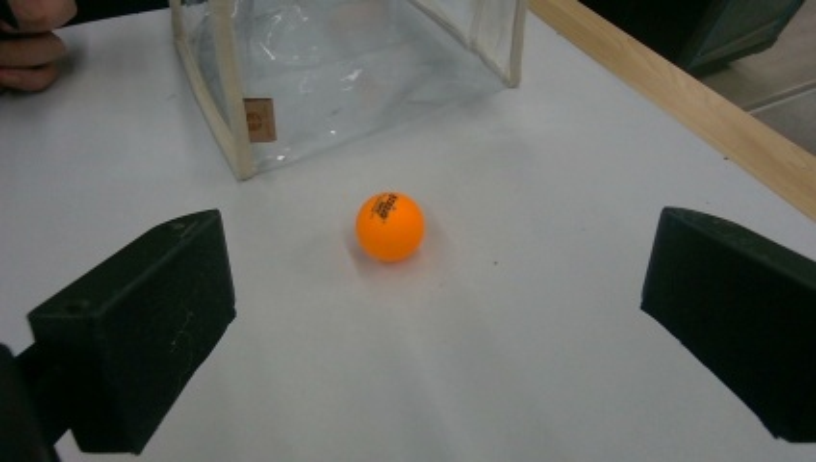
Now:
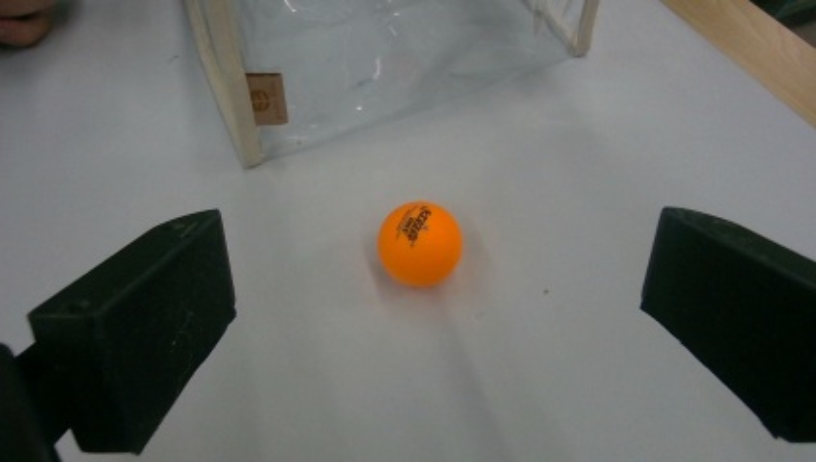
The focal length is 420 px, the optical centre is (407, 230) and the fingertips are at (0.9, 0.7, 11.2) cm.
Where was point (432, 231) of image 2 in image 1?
[399, 211]
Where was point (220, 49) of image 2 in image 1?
[223, 79]
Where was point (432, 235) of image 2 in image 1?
[399, 214]
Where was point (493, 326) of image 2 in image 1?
[454, 291]
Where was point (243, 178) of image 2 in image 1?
[238, 188]
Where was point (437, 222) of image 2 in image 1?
[403, 205]
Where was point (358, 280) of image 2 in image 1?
[340, 262]
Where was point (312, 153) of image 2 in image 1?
[297, 167]
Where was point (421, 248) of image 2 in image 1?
[391, 224]
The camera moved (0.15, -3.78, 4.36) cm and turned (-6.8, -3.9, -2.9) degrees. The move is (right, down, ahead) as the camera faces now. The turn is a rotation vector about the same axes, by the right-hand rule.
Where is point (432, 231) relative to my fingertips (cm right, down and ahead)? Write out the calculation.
Same point in image 1: (399, 211)
Lens distortion: small
With the camera's turn undone = (399, 211) rotated by (6.8, 3.9, 2.9) degrees = (430, 161)
Disparity in y = 161 - 231 = -70 px
Pixels from centre = 161 - 230 = -69 px
Depth = (focal length × move down - pixels from centre × move ahead) / disparity = (420 × (-3.78) - (-69) × 4.36) / (-70) = (-1587.6 - (-300.84)) / (-70) = -1286.76 / (-70) = 18.4 cm
Right of the camera = (x - centre x) × depth / focal length = (432 - 407) × 18.4 / 420 = 1.1 cm
Down from the camera = (y - centre y) × depth / focal length = (231 - 230) × 18.4 / 420 = 0.0 cm
Offset = (right, down, depth) - fingertips = (1.1, 0.0, 18.4) - (0.9, 0.7, 11.2) = (0.2, -0.7, 7.2) cm
Between the fingers? no
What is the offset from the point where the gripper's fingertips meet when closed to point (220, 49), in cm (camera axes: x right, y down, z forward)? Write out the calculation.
Same point in image 1: (223, 79)
Lens distortion: small
With the camera's turn undone = (223, 79) rotated by (6.8, 3.9, 2.9) degrees = (257, 16)
Disparity in x = 257 - 220 = 37 px
Pixels from centre = 257 - 407 = -150 px
Depth = (focal length × move right - pixels from centre × move ahead) / disparity = (420 × 0.15 - (-150) × 4.36) / 37 = (63 - (-654)) / 37 = 717 / 37 = 19.4 cm
Right of the camera ≈ -8.7 cm
Down from the camera ≈ -8.5 cm
Offset = (right, down, depth) - fingertips = (-8.7, -8.5, 19.4) - (0.9, 0.7, 11.2) = (-9.6, -9.2, 8.2) cm
Between the fingers? no
